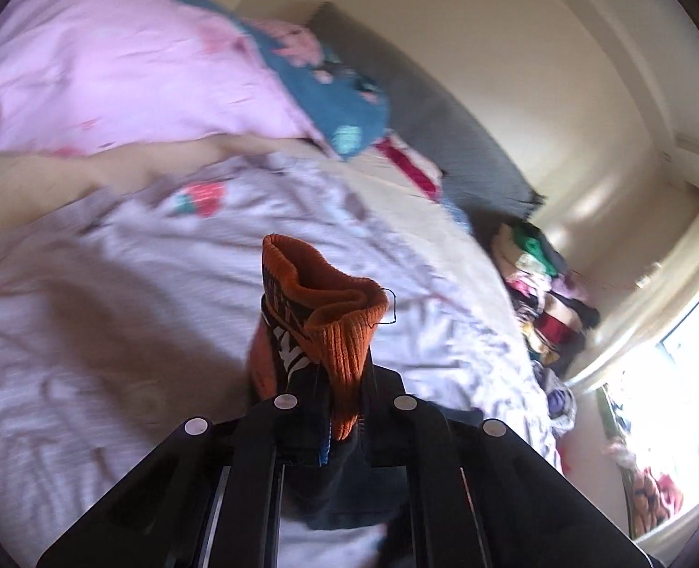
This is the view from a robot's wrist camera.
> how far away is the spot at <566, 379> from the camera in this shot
153.2 cm
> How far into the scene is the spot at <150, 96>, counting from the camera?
24.4 cm
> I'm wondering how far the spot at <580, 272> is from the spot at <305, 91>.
291.0 cm
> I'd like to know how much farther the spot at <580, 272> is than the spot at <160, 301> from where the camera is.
196.9 cm
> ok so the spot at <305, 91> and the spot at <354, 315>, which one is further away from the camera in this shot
The spot at <305, 91>
